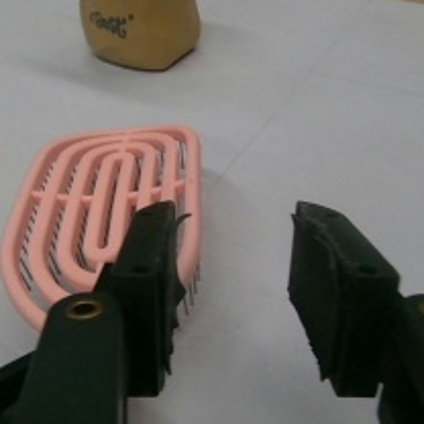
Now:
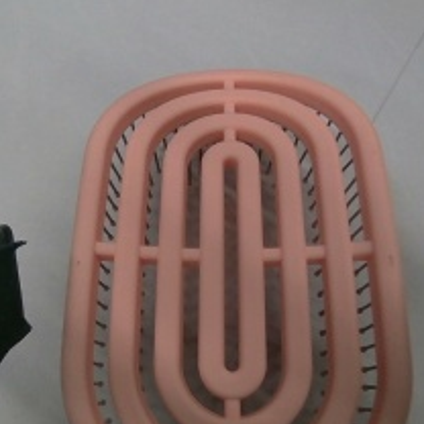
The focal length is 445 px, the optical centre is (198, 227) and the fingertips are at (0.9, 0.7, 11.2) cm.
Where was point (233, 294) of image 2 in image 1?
[111, 220]
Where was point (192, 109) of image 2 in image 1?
[103, 141]
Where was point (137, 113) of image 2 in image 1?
[68, 143]
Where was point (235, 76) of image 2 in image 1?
[133, 129]
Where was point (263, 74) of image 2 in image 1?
[150, 128]
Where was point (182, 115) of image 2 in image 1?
[96, 144]
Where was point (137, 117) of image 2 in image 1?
[68, 145]
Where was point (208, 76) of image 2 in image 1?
[116, 130]
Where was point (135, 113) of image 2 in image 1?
[67, 143]
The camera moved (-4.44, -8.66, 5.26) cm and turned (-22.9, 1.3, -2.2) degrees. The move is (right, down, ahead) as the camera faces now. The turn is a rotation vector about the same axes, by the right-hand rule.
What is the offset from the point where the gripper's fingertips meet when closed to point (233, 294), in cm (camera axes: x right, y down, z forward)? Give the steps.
Match in image 1: (111, 220)
Lens distortion: small
Without the rotation = (111, 220) rotated by (22.9, -1.3, 2.2) degrees = (96, 26)
Parallax in y = 26 - 294 = -268 px
Pixels from centre = 26 - 227 = -201 px
Depth = (focal length × move down - pixels from centre × move ahead) / parallax = (445 × (-8.66) - (-201) × 5.26) / (-268) = (-3853.7 - (-1057.26)) / (-268) = -2796.44 / (-268) = 10.4 cm
Right of the camera = (x - centre x) × depth / focal length = (233 - 198) × 10.4 / 445 = 0.8 cm
Down from the camera = (y - centre y) × depth / focal length = (294 - 227) × 10.4 / 445 = 1.6 cm
From the fingertips = (right, down, depth) - fingertips = (0.8, 1.6, 10.4) - (0.9, 0.7, 11.2) = (-0.1, 0.9, -0.8) cm
Would the fingertips close on that exact spot? yes
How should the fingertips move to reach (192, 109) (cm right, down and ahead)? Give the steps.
Match in image 1: (103, 141)
Lens distortion: small
Without the rotation = (103, 141) rotated by (22.9, -1.3, 2.2) degrees = (82, -77)
Parallax in y = -77 - 109 = -186 px
Pixels from centre = -77 - 227 = -304 px
Depth = (focal length × move down - pixels from centre × move ahead) / parallax = (445 × (-8.66) - (-304) × 5.26) / (-186) = (-3853.7 - (-1599.04)) / (-186) = -2254.66 / (-186) = 12.1 cm
Right of the camera = (x - centre x) × depth / focal length = (192 - 198) × 12.1 / 445 = -0.2 cm
Down from the camera = (y - centre y) × depth / focal length = (109 - 227) × 12.1 / 445 = -3.2 cm
From the fingertips = (right, down, depth) - fingertips = (-0.2, -3.2, 12.1) - (0.9, 0.7, 11.2) = (-1.1, -3.9, 0.9) cm
Would the fingertips close on that exact spot? no
